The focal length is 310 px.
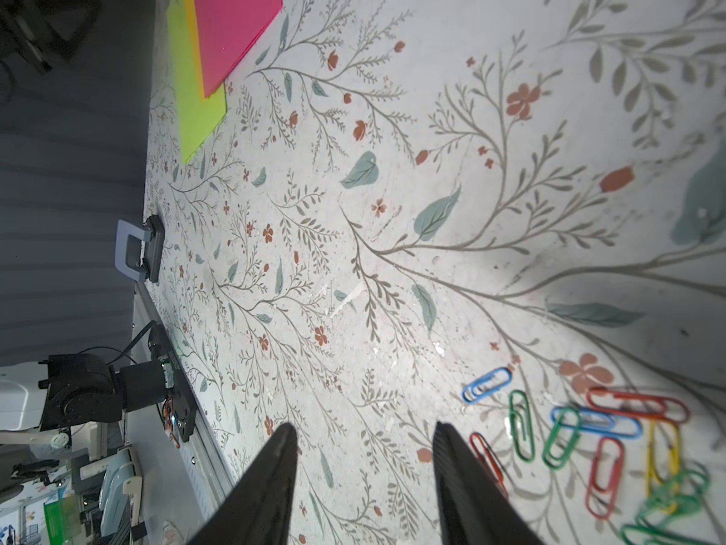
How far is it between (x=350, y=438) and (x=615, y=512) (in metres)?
0.145

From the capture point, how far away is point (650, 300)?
0.102 metres

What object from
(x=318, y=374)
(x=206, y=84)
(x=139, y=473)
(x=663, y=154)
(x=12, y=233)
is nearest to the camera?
(x=663, y=154)

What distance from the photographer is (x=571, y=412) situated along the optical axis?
0.394 feet

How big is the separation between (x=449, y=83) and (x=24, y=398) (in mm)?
534

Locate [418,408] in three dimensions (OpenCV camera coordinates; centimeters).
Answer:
(3.1, 7.1, 17.2)

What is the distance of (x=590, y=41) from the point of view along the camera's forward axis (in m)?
0.109

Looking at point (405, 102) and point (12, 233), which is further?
point (12, 233)

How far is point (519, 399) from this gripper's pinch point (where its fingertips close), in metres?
0.077

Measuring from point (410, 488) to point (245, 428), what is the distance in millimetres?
216

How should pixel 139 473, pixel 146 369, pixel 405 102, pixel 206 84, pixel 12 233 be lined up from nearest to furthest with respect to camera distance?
pixel 405 102 → pixel 206 84 → pixel 146 369 → pixel 12 233 → pixel 139 473

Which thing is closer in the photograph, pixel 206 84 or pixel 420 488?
pixel 420 488

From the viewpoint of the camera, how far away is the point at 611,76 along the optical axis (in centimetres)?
10.6

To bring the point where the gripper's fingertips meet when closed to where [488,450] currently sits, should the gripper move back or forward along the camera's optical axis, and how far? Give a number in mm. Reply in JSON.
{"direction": "forward", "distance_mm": 49}

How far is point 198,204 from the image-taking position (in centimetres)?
38.9

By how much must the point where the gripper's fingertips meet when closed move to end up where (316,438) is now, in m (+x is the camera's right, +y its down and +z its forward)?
(-0.038, 0.071, 0.144)

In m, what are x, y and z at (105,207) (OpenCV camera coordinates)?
(-0.507, -0.120, 0.608)

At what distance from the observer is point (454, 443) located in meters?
0.082

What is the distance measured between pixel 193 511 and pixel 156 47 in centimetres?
66.8

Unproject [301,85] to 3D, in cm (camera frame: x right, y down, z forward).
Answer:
(-4.7, -13.3, 23.1)

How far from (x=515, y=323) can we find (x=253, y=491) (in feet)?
0.376

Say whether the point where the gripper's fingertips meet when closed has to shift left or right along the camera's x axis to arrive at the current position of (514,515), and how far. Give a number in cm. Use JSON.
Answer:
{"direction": "right", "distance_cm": 2.8}

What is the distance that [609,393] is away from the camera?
0.112 m

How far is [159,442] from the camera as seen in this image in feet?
1.932

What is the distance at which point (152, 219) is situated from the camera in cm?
51.5

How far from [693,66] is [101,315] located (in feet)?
3.010
